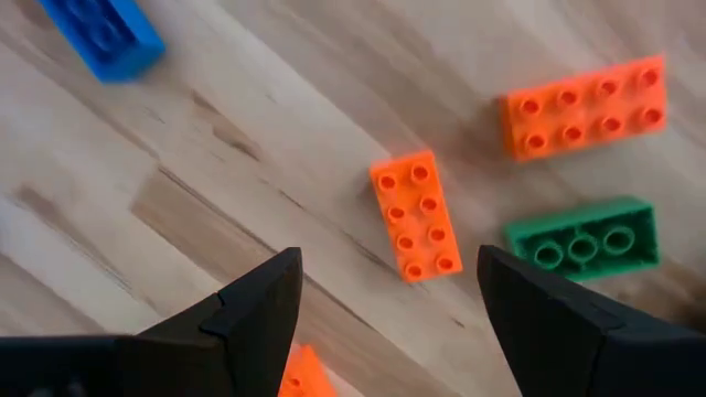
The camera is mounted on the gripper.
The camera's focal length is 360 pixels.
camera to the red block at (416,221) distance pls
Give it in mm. approximately 177 millimeters
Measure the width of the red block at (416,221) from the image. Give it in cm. approximately 3.1 centimeters
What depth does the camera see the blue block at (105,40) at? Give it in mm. approximately 177 millimeters
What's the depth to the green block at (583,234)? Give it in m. approximately 0.168 meters
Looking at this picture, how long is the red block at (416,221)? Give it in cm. approximately 6.4 centimeters
